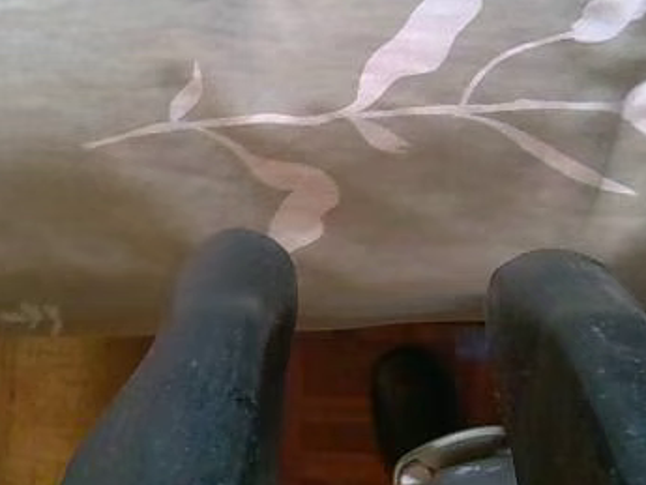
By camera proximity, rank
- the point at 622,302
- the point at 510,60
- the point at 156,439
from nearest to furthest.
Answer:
the point at 156,439
the point at 622,302
the point at 510,60

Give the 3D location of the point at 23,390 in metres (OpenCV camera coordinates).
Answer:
(-0.293, 0.144, 0.739)

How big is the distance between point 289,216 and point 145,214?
0.052 metres

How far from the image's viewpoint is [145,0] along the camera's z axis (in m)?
0.258

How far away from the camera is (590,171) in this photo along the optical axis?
0.812ft

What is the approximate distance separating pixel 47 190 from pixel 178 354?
0.715 ft

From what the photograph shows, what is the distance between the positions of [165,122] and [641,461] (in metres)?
0.221

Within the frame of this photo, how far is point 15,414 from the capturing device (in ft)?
2.426

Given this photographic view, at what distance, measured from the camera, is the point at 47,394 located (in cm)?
73.1

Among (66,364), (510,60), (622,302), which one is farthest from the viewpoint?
(66,364)

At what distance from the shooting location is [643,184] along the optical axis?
0.247 metres

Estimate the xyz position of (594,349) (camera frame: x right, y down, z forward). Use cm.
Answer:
(2.6, 1.0, 7.2)

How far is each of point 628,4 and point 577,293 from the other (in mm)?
191

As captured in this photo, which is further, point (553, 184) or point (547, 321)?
point (553, 184)

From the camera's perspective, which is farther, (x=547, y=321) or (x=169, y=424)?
(x=547, y=321)

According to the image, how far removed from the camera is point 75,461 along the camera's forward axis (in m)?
0.063

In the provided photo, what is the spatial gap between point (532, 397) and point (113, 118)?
0.207 metres

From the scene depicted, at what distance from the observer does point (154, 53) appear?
0.843ft

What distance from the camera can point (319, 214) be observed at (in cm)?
26.3

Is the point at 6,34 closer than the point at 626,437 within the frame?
No

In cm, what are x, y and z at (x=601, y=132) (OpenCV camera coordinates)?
(9.1, -3.6, 24.4)

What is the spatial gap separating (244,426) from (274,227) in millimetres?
205

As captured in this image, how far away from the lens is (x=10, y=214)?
27.5 centimetres
